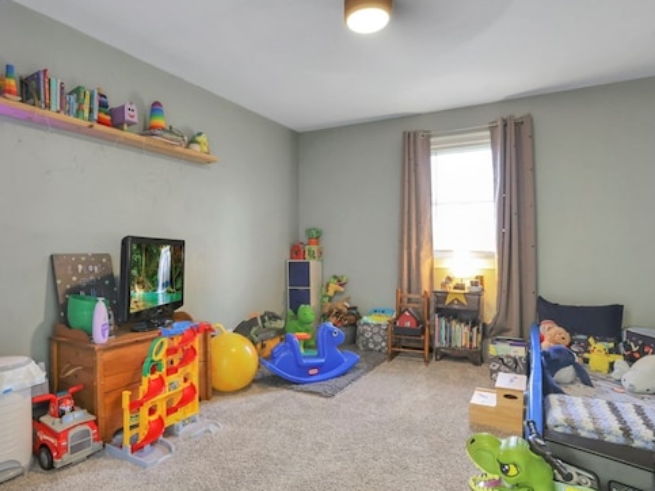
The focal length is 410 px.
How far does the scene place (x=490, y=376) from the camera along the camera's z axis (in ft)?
11.8

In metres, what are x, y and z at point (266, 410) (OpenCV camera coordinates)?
(-0.42, 1.12, 2.73)

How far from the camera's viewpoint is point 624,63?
333 centimetres

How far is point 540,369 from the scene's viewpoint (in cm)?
234

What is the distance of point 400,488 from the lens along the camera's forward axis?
1870mm

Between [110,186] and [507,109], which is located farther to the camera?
[507,109]

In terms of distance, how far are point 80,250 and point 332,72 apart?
229 cm

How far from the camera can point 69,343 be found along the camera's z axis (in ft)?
7.27

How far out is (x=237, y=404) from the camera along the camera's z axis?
281 centimetres

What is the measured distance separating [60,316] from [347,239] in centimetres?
311

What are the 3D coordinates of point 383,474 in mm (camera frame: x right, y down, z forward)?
(263, 1111, 1990)

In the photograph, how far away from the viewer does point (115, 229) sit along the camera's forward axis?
274 cm

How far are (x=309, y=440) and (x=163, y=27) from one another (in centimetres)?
267

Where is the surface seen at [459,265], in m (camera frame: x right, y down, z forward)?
(1.33, 0.20, 4.29)

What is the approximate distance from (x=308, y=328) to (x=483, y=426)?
1975 millimetres

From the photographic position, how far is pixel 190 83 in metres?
3.37

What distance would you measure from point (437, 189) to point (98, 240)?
3.26m

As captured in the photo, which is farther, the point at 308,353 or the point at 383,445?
the point at 308,353

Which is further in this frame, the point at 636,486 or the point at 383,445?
the point at 383,445

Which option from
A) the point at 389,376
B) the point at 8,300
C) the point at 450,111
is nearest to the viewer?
the point at 8,300

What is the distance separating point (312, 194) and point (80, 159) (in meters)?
2.82

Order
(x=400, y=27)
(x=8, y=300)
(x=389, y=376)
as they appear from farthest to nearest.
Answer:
(x=389, y=376), (x=400, y=27), (x=8, y=300)

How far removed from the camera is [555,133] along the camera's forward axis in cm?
392
